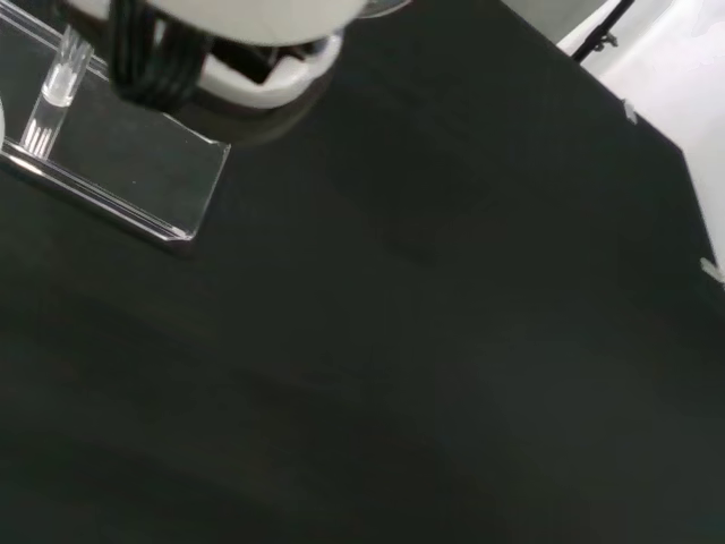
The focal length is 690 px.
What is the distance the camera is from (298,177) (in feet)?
1.64

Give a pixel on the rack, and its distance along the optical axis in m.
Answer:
(124, 183), 0.406 m

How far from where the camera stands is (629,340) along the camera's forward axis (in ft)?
2.18

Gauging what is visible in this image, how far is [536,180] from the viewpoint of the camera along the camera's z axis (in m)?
0.72

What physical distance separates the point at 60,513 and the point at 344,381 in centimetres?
17.9

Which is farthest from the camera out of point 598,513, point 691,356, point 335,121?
point 691,356

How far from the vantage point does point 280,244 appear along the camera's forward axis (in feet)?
1.50

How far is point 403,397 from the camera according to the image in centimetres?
45.4

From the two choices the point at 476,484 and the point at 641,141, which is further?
the point at 641,141

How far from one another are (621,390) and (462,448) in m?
0.22

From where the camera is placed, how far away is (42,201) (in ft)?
1.22

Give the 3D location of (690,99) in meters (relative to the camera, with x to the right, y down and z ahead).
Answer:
(0.494, -0.265, 1.063)

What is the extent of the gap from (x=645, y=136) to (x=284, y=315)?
2.400 ft

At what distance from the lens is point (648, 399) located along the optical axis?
630 mm

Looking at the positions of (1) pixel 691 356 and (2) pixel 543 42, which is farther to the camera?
(2) pixel 543 42

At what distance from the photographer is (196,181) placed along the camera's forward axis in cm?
43.9

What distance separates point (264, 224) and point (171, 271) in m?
0.08

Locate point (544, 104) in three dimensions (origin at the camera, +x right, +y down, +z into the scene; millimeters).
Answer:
(211, -200, 824)
